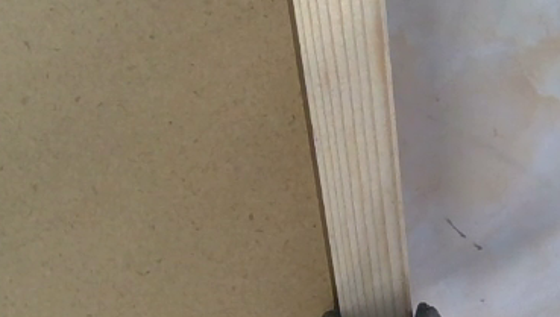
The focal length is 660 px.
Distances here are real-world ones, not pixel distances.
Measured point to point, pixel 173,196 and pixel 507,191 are 7.3cm apart.
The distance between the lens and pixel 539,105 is 13.5cm.
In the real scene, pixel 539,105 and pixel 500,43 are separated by 1.6cm, point to point.
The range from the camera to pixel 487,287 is 15.3cm.
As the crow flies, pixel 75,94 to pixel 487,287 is 10.0cm.
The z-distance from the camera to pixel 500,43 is 13.0cm.
